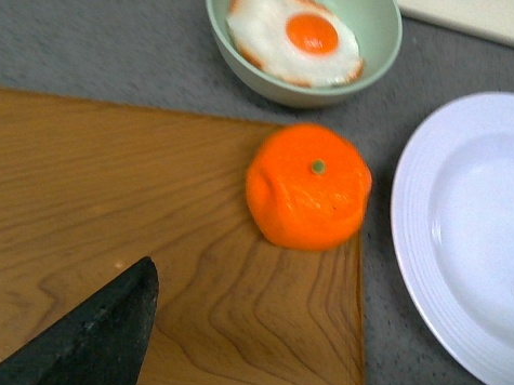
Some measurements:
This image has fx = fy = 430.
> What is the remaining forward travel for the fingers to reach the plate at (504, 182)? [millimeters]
Around 219 mm forward.
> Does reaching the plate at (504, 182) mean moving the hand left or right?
Should be right.
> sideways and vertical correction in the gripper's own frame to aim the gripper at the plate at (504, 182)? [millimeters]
Move the gripper 156 mm right and 92 mm down.
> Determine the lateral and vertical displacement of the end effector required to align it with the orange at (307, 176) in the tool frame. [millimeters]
Shift 3 mm left and 38 mm down.
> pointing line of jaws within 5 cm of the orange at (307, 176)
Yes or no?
Yes.
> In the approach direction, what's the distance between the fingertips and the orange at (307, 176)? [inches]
5 in forward.
